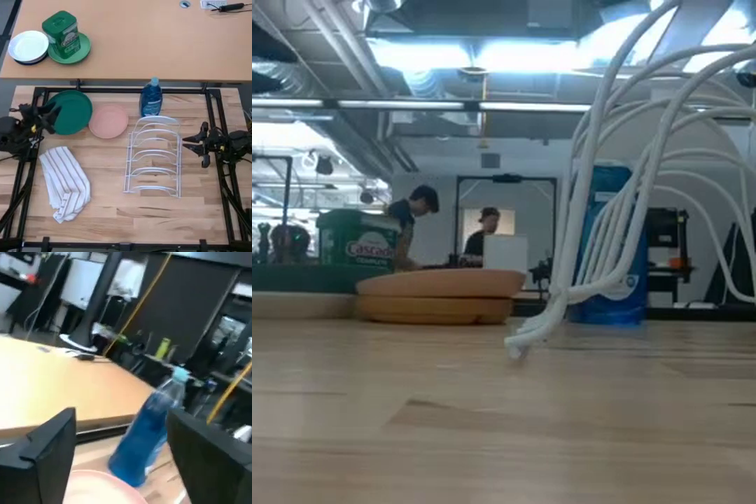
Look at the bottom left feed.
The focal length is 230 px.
- Estimate depth: the spot at pixel x=47, y=363.
a. 13.7in
b. 24.0in
c. 41.9in
- c
- please estimate depth for the pink plate located at x=101, y=489
a. 16.8in
b. 4.9in
c. 2.7in
d. 9.1in
- a
- Report the point-to-point distance between the pink plate located at x=101, y=489 and the spot at pixel x=6, y=374.
a. 72.5in
b. 32.6in
c. 21.8in
d. 48.6in
- c
